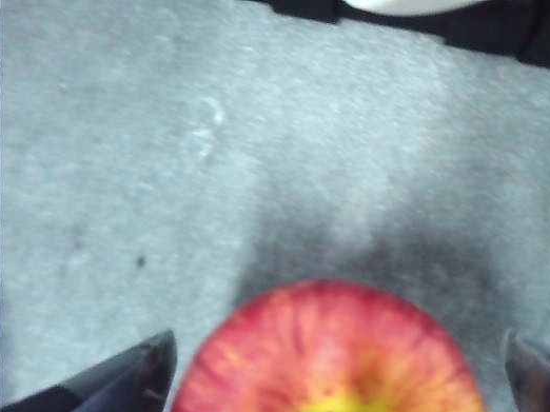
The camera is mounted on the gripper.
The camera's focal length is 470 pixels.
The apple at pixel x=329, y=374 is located 45 mm from the end effector's fingertips.
